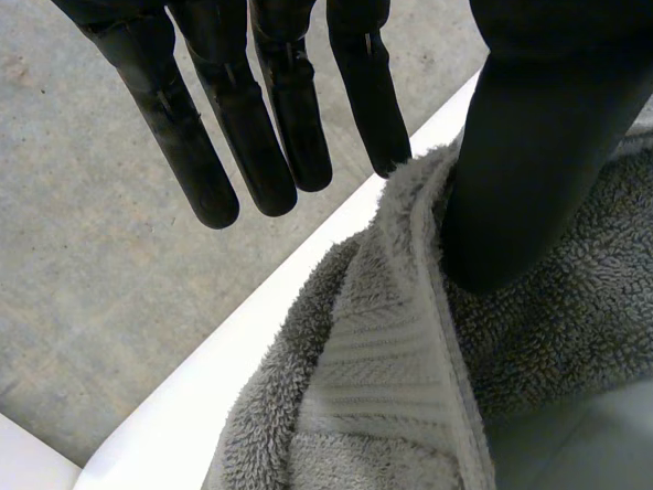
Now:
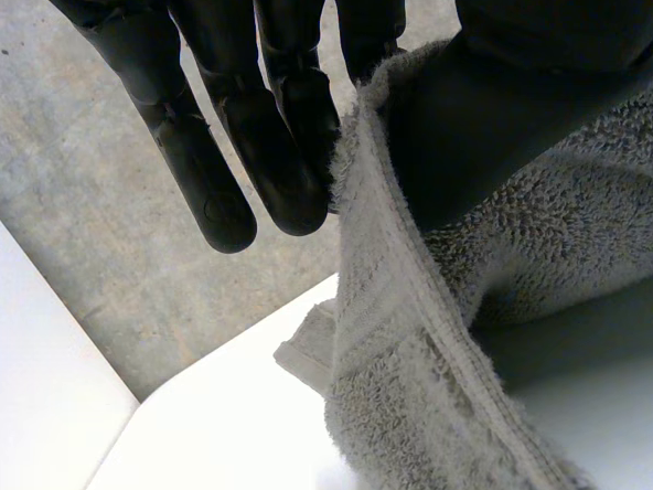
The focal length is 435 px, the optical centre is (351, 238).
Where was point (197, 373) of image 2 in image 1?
[135, 423]
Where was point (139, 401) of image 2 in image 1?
[80, 466]
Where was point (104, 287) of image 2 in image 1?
[13, 361]
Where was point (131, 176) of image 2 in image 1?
[15, 240]
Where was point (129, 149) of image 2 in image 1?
[5, 213]
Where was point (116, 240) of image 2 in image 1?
[14, 309]
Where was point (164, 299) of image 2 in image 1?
[84, 357]
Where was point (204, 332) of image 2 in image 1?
[135, 379]
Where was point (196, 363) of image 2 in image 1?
[134, 412]
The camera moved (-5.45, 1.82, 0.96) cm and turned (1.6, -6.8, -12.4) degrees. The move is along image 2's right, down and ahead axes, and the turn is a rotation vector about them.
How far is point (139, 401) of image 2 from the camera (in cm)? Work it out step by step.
Match in image 1: (80, 466)
Lens distortion: small
With the camera's turn undone = (80, 466) rotated by (-1.6, 6.8, 12.4) degrees = (104, 410)
Parallax in x = 104 - 139 = -35 px
Pixels from centre = 104 - 351 = -247 px
Depth = (focal length * move right - pixels from centre * move ahead) / parallax = (435 * (-5.45) - (-247) * 0.96) / (-35) = (-2370.75 - (-237.12)) / (-35) = -2133.63 / (-35) = 61.0 cm
